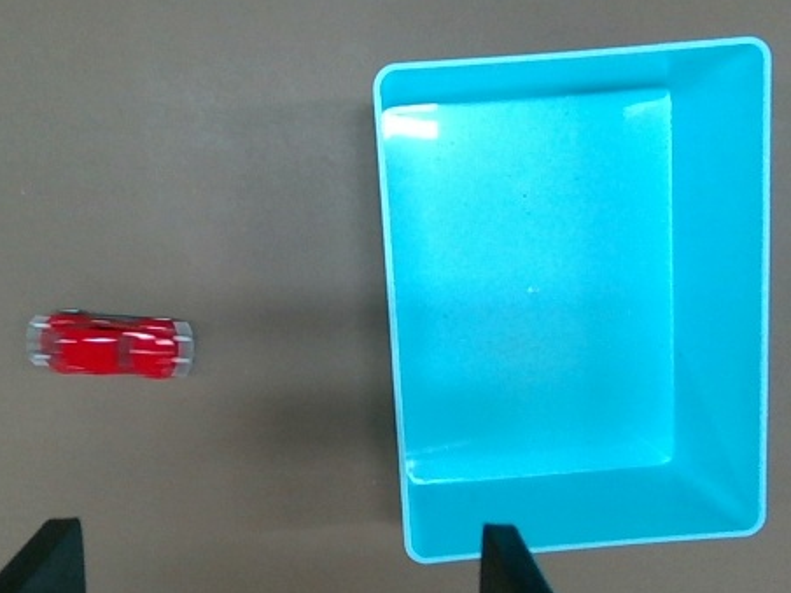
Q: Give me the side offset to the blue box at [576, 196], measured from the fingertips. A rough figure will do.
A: It comes to 0.20 metres to the right.
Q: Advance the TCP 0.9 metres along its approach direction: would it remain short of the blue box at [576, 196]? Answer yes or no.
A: No.
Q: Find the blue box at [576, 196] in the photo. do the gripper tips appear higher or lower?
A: The gripper tips are lower in the photo.
